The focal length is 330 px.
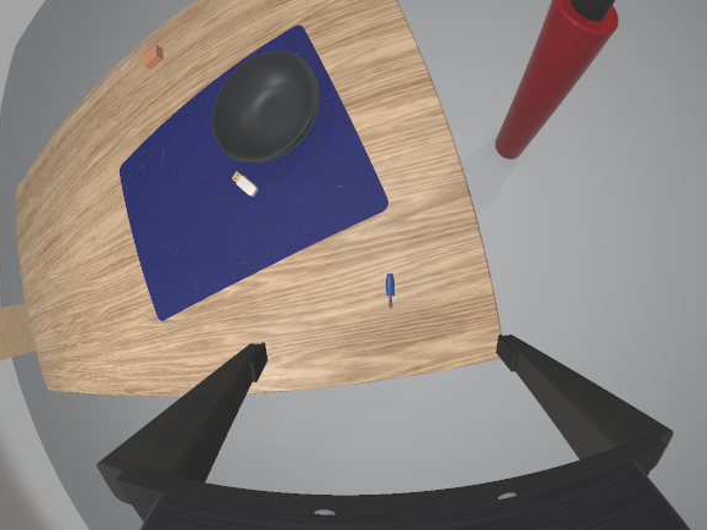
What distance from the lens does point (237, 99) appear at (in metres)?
0.374

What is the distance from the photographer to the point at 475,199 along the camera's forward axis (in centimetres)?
93.6

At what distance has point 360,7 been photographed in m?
0.344

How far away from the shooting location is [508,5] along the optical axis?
0.831 meters

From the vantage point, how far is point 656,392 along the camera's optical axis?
0.772 metres

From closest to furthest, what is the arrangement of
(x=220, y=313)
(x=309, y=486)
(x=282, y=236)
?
1. (x=282, y=236)
2. (x=220, y=313)
3. (x=309, y=486)

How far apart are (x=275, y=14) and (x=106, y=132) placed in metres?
0.405

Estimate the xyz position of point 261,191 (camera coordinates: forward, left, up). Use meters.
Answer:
(0.397, 0.115, 0.093)

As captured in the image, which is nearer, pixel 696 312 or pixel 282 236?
pixel 282 236

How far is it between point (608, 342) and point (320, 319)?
39.18 inches

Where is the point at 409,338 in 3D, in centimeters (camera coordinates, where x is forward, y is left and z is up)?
(35.9, -6.3, -8.2)

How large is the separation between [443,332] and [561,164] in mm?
832

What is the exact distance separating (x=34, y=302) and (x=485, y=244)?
54.27 inches

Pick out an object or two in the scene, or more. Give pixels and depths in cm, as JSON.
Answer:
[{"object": "USB stick", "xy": [244, 183], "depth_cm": 39.5}, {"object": "plug", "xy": [390, 287], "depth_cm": 35.2}, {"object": "bowl", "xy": [265, 106], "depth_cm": 38.4}, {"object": "block", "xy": [153, 56], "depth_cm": 42.5}]

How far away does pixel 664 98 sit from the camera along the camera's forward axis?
27.29 inches

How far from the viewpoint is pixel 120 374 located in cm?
52.2

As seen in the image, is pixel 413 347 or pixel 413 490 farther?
pixel 413 490

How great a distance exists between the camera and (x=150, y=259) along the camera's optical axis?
1.523ft
